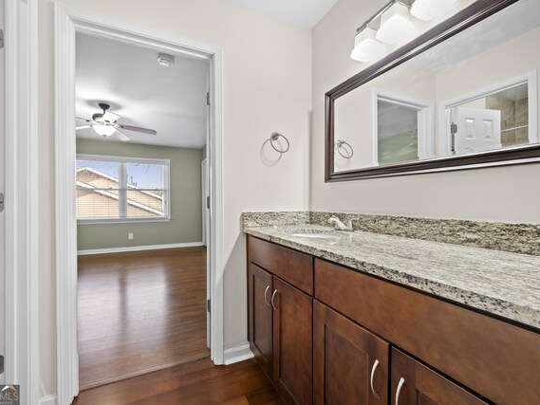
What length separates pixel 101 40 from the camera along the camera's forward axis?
76.9 inches

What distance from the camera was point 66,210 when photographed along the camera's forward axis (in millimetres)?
1285

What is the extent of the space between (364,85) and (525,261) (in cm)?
122

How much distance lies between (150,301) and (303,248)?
2309 mm

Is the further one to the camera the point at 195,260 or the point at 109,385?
the point at 195,260

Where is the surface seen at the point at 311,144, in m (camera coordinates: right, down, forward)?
(0.34, -0.48, 2.03)

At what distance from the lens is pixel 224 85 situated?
1.67m

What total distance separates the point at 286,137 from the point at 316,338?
1411 mm

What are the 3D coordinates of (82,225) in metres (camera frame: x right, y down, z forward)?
(-3.78, 0.45, 4.74)

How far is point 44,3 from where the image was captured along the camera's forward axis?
1.24 m

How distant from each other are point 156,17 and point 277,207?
1.47 metres

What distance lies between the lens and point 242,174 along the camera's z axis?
174 cm

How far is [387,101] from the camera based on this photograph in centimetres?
142

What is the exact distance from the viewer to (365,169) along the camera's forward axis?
155 cm

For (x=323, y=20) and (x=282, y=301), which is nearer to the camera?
(x=282, y=301)

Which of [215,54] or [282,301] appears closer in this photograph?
[282,301]

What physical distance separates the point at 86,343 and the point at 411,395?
218cm

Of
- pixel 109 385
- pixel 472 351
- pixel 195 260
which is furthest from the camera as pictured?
pixel 195 260

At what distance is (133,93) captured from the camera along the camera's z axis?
296 cm

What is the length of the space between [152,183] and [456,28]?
5.67 meters

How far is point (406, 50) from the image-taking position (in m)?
1.29

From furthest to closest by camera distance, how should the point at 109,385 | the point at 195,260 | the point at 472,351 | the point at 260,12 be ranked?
1. the point at 195,260
2. the point at 260,12
3. the point at 109,385
4. the point at 472,351

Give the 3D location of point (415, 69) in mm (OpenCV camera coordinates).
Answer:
(741, -682, 1264)
